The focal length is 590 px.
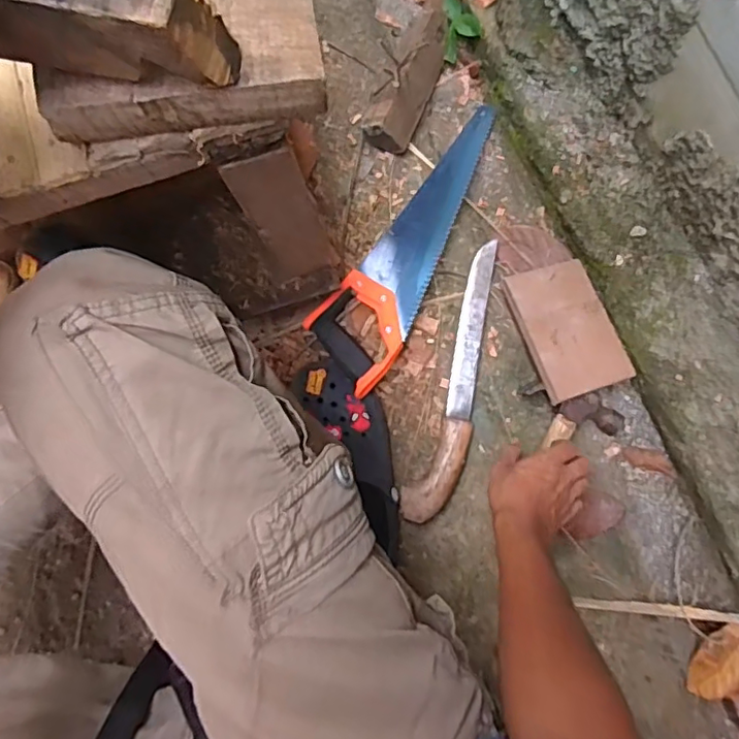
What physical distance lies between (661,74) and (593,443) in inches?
17.20

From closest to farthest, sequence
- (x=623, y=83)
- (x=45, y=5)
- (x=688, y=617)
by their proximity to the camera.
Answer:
(x=45, y=5) < (x=623, y=83) < (x=688, y=617)

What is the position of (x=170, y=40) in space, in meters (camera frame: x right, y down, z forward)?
(-0.089, -0.149, 0.250)

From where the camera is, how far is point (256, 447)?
1.189 feet

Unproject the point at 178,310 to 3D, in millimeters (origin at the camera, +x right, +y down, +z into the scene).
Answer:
(-115, -38, 355)

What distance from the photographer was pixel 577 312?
2.432ft

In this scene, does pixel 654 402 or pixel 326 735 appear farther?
pixel 654 402

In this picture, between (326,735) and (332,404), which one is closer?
(326,735)

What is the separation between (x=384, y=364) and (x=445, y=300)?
5.21 inches

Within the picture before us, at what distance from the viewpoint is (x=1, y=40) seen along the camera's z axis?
0.862 ft

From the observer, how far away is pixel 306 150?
2.613ft

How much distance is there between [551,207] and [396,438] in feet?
1.204

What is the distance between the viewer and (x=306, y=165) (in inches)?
31.42

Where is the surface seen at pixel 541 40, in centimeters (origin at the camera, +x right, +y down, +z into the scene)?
(22.4, -43.0, 71.8)

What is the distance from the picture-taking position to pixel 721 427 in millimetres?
696

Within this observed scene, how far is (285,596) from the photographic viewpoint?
0.353 m

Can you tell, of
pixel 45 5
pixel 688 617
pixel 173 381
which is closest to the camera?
pixel 45 5

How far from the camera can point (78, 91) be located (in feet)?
0.969

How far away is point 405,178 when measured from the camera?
31.05 inches

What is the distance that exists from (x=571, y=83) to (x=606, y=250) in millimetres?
223

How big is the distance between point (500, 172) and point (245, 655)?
66.9 cm

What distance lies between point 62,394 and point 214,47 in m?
0.202

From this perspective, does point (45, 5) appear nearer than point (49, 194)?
Yes
